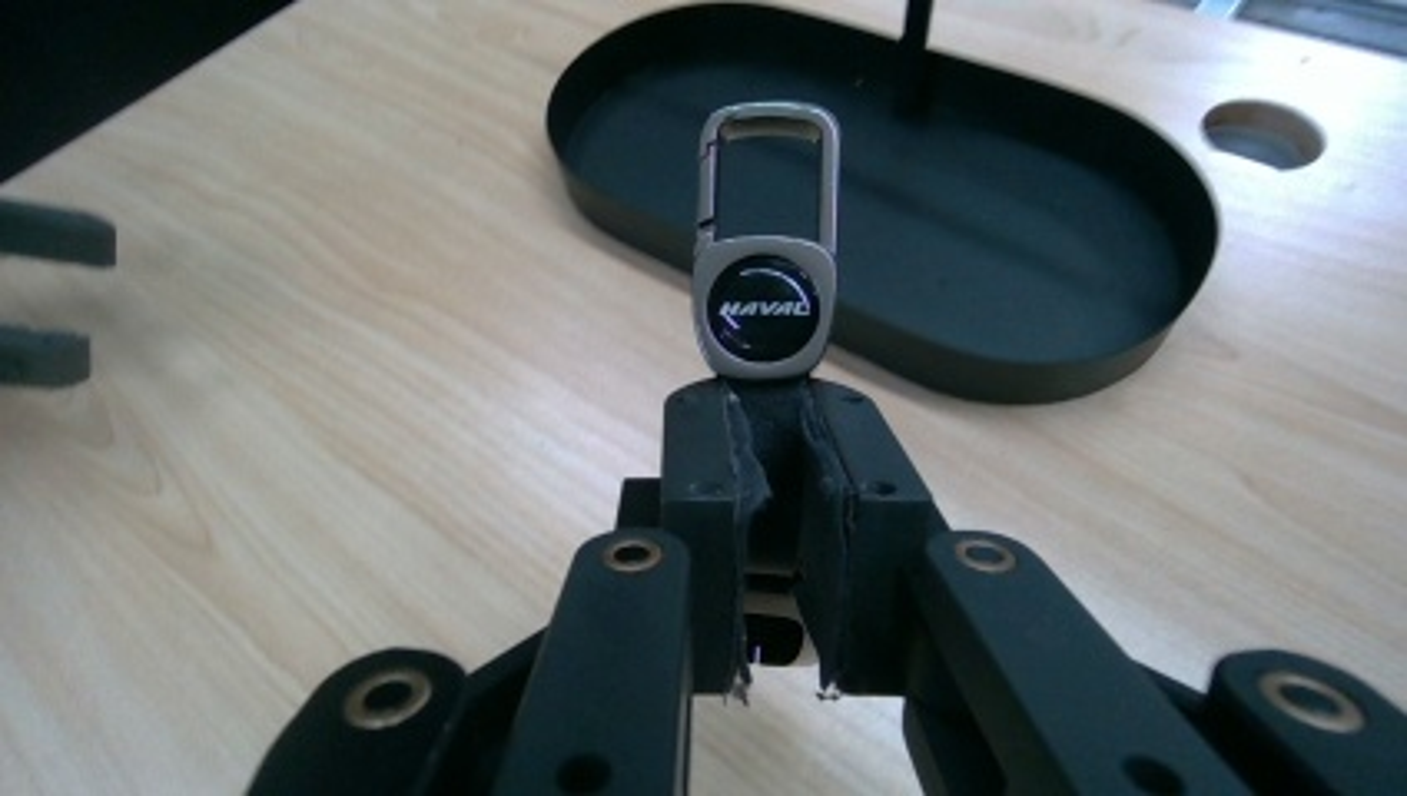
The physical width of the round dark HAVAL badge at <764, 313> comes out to 1.6 cm.
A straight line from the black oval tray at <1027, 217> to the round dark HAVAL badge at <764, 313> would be 25.4 cm long.
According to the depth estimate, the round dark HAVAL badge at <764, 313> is 10.9 cm from the camera.
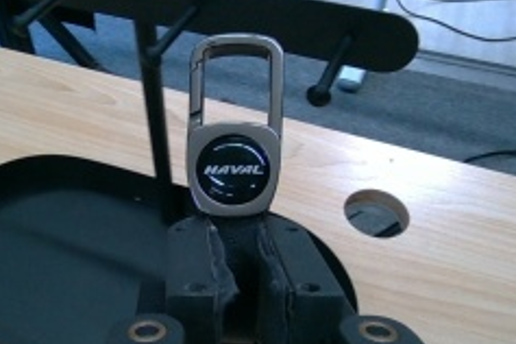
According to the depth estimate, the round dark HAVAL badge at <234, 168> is 10.9 cm from the camera.
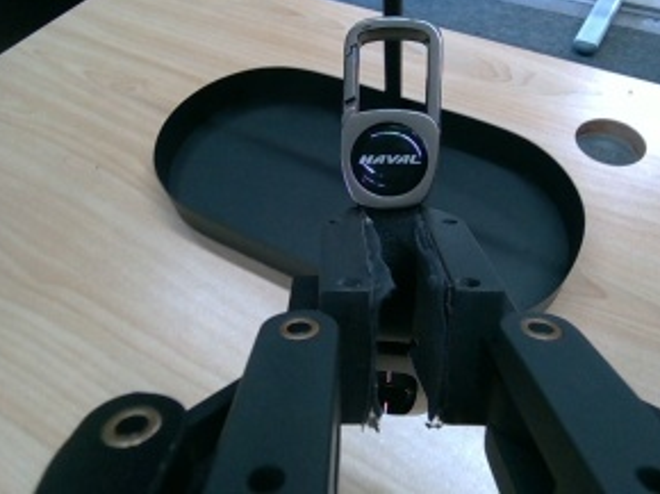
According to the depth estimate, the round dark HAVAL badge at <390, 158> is 10.8 cm from the camera.
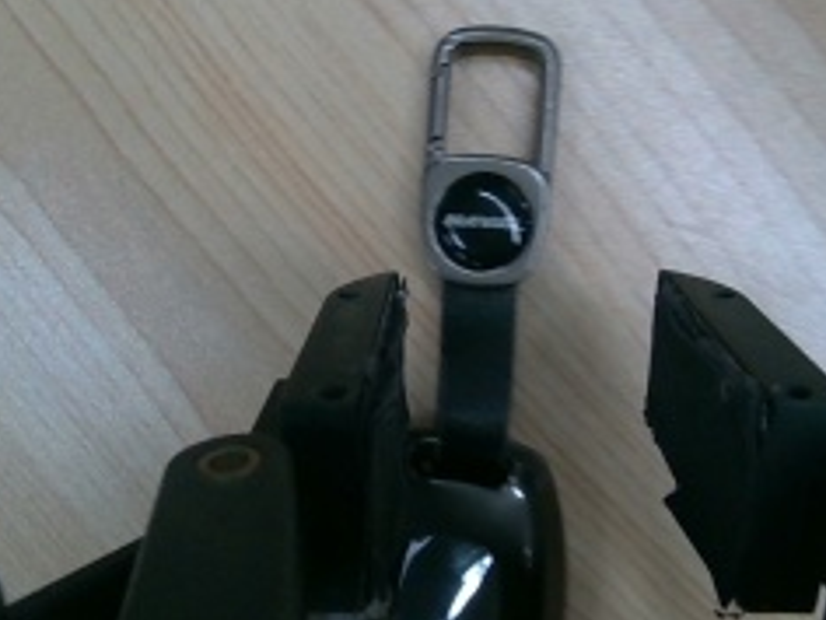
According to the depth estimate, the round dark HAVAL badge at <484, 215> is 12.1 cm from the camera.
